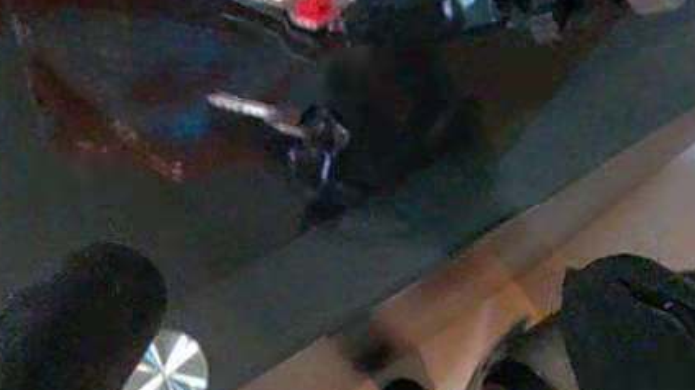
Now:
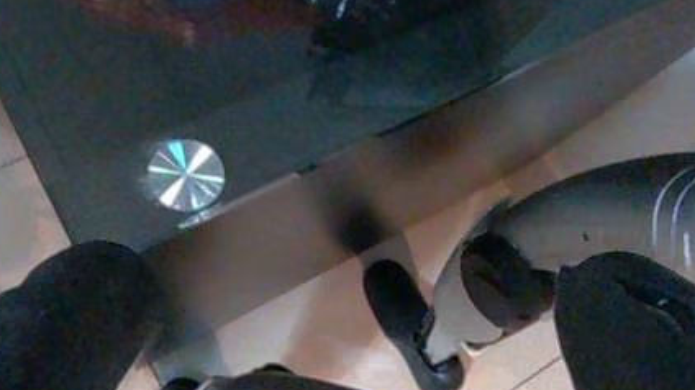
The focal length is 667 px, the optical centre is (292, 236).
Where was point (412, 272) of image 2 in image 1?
[430, 389]
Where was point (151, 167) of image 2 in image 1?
hidden
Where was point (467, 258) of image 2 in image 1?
[489, 386]
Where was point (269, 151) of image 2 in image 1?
[260, 336]
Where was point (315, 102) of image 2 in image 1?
[307, 273]
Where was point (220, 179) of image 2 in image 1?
[203, 381]
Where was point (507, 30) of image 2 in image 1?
[509, 170]
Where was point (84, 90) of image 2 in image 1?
hidden
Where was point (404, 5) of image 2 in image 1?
[394, 155]
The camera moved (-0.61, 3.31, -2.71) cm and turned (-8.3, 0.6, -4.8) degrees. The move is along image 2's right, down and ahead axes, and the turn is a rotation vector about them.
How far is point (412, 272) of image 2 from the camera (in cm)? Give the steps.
Match in image 1: (430, 389)
Lens distortion: small
Without the rotation = (430, 389) rotated by (8.3, -0.6, 4.8) degrees = (411, 300)
Disparity in y = 300 - 272 = 28 px
Pixels from centre = 300 - 236 = 64 px
Depth = (focal length · move down - pixels from centre · move ahead) / disparity = (667 · 3.31 - 64 · (-2.71)) / 28 = (2207.77 - (-173.44)) / 28 = 2381.21 / 28 = 85.0 cm
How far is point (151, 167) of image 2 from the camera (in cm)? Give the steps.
Match in image 1: hidden, so can't triangulate
Estimated depth ≈ 24.8 cm
